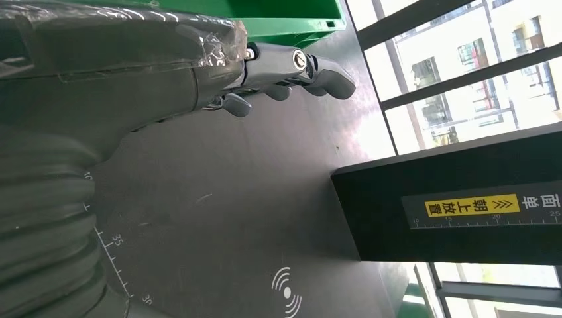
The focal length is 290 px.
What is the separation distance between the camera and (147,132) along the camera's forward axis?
216 millimetres

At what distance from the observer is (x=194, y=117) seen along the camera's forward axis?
0.257m
